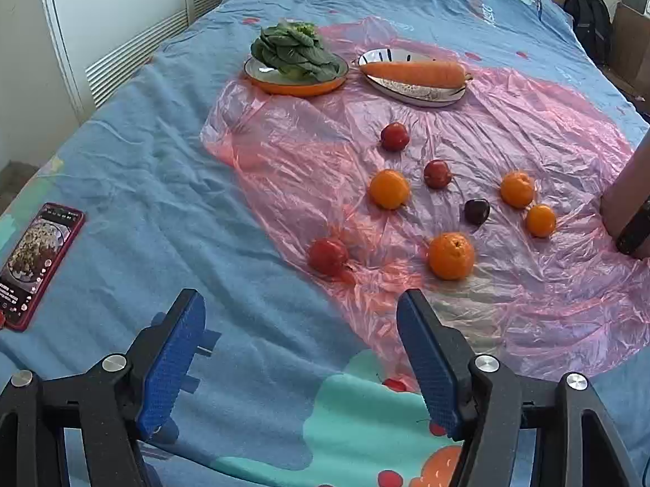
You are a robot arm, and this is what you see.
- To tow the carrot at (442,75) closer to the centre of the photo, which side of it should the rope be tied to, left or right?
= left
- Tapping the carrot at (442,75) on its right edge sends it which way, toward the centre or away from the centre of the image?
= toward the centre
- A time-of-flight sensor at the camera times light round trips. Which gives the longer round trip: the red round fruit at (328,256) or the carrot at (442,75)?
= the carrot
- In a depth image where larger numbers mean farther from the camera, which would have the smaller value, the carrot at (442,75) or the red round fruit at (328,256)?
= the red round fruit
